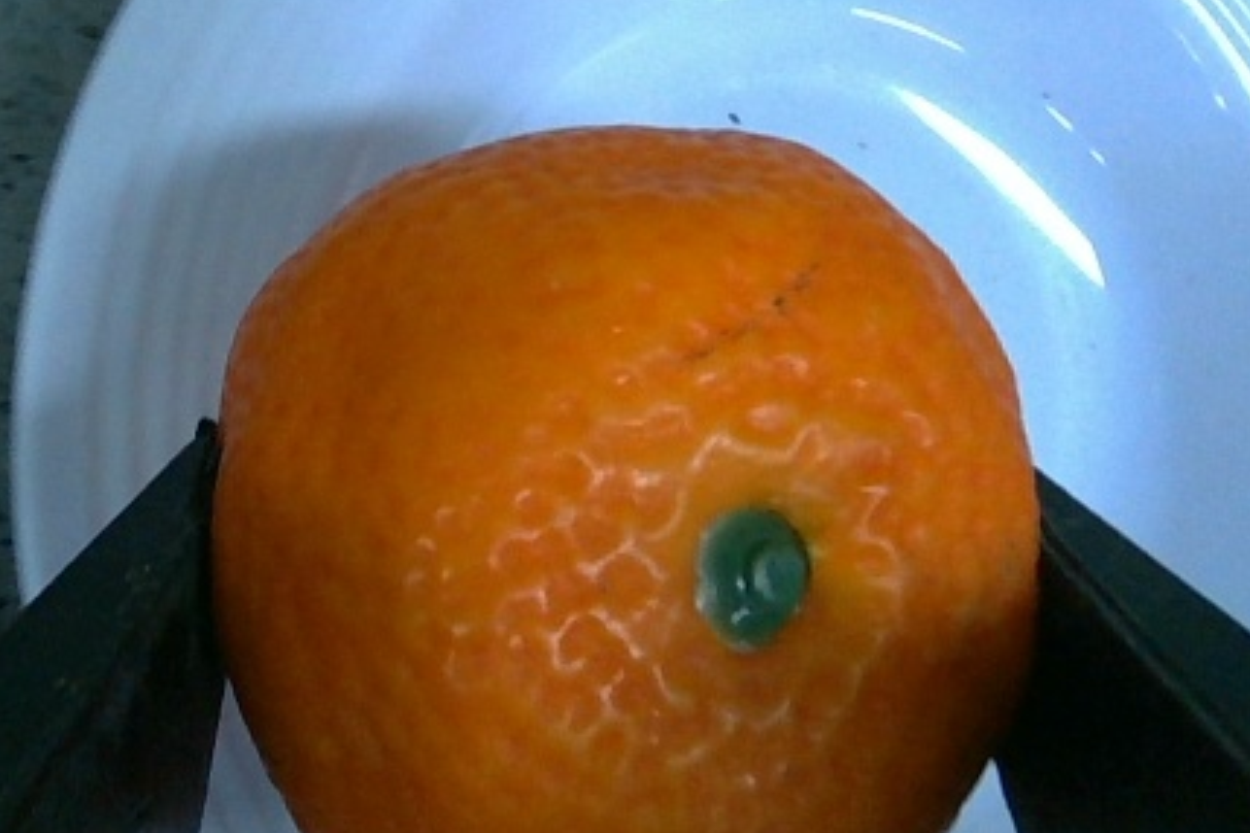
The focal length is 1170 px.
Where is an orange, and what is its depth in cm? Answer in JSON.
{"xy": [578, 368], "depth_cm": 7.4}
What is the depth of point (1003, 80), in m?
0.184
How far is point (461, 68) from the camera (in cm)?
14.9
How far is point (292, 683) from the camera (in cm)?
7.9
